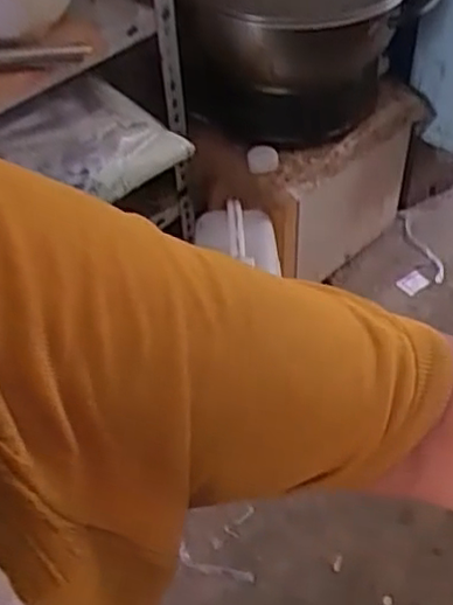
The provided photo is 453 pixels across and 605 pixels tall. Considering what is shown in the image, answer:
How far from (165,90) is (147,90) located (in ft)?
0.113

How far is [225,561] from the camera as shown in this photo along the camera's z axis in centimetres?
101.5

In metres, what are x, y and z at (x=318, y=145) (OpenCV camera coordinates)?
(0.137, -0.229, 1.145)

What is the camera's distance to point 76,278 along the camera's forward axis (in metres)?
0.217

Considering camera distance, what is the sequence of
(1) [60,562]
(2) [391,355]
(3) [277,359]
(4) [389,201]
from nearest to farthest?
1. (1) [60,562]
2. (3) [277,359]
3. (2) [391,355]
4. (4) [389,201]

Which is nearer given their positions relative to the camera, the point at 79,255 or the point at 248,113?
the point at 79,255

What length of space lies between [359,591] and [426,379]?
2.532ft

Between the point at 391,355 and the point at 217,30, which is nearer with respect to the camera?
the point at 391,355

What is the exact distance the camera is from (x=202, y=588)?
991mm

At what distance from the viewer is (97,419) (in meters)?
0.229

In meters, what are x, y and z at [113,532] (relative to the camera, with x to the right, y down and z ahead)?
(-0.039, 0.079, 0.258)

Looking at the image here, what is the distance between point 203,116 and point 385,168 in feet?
1.059

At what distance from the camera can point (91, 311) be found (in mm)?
219

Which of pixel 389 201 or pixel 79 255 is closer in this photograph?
pixel 79 255

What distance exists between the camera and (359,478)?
0.315m

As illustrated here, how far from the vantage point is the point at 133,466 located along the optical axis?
0.803ft

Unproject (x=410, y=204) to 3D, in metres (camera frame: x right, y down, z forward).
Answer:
(0.375, -0.196, 1.551)

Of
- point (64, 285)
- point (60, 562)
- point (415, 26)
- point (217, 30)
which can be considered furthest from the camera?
point (415, 26)

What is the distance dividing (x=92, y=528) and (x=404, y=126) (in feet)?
3.652

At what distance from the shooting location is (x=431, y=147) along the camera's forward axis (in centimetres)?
132.6

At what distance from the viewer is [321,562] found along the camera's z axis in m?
1.007

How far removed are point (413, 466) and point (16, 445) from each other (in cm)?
19.2

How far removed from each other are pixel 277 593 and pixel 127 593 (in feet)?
2.493
